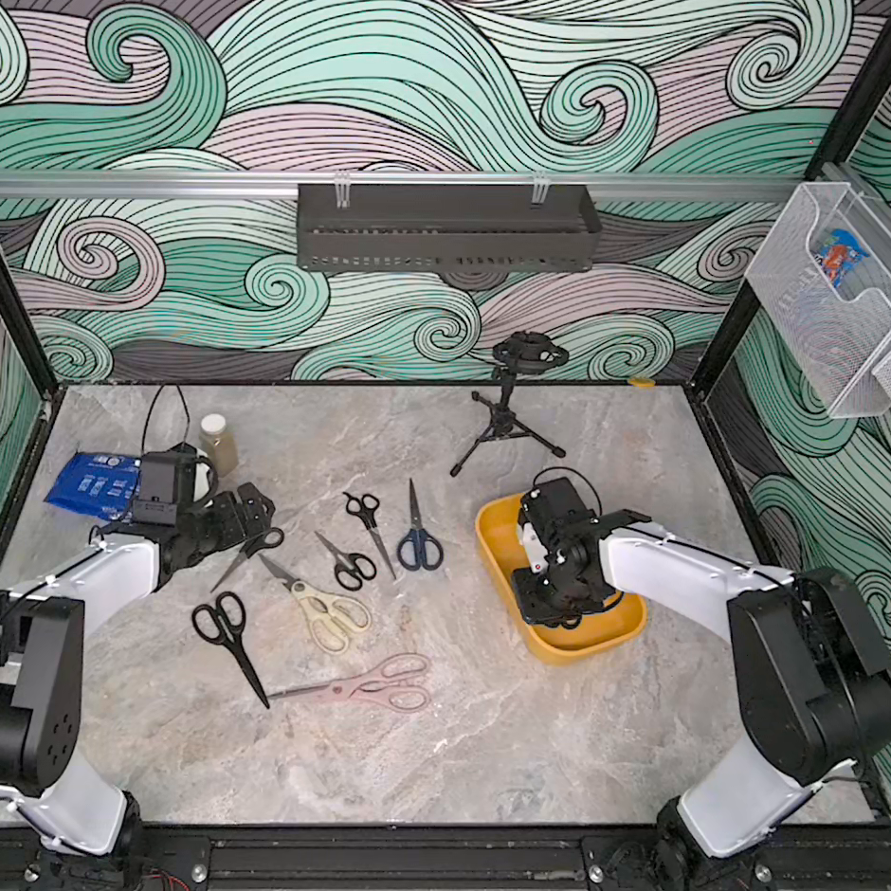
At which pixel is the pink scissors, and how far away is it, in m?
(387, 683), 0.885 m
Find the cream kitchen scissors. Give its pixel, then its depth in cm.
(329, 618), 93.8 cm
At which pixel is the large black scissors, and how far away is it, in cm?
(223, 623), 94.1 cm
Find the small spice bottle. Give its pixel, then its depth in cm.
(220, 445), 104.8 cm
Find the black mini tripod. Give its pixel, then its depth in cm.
(525, 353), 88.7 cm
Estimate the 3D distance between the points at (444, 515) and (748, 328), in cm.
60.4
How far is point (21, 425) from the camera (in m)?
1.195
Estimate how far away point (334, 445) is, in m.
1.151
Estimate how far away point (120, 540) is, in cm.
66.3
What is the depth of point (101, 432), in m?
1.172
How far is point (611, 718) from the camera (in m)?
0.861
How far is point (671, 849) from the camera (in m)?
0.655
